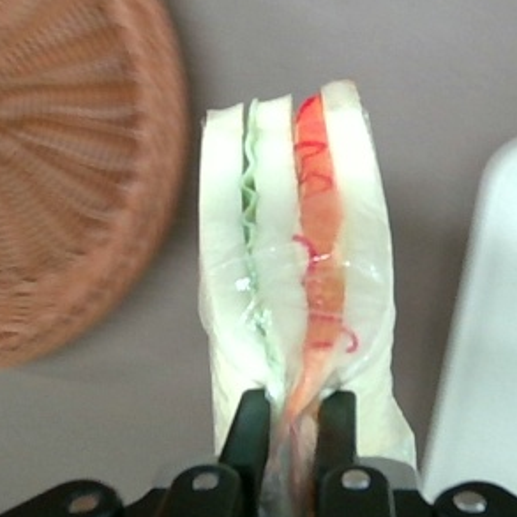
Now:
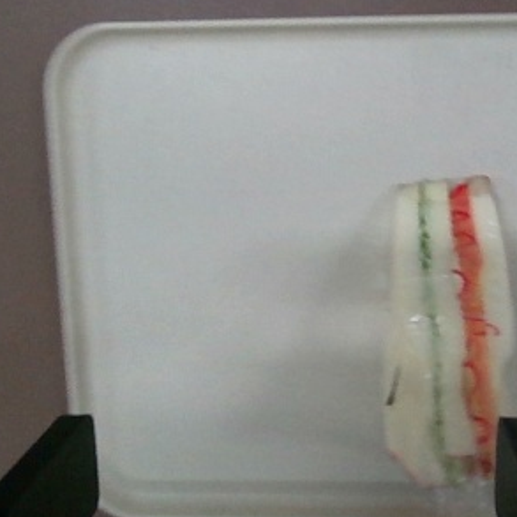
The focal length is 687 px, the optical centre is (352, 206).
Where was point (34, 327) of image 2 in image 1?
[416, 374]
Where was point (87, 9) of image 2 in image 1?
out of view
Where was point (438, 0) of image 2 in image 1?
out of view
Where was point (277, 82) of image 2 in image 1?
out of view
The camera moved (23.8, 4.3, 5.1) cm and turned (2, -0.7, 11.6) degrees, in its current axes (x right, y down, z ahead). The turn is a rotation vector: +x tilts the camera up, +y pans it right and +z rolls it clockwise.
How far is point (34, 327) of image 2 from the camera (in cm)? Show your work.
Match in image 1: (416, 374)
Lens distortion: small
Corrected for the turn = (416, 374) rotated by (-2, 0.7, -11.6) degrees = (460, 382)
Shift in x = 460 - 34 = 426 px
Pixels from centre = 460 - 352 = 108 px
Depth = (focal length × move right - pixels from centre × move ahead) / shift = (687 × 23.8 - 108 × 5.1) / 426 = (16350.6 - 550.8) / 426 = 15799.8 / 426 = 37.1 cm
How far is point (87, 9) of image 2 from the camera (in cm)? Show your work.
Match in image 1: out of view, so can't triangulate
Estimated depth ≈ 34.5 cm
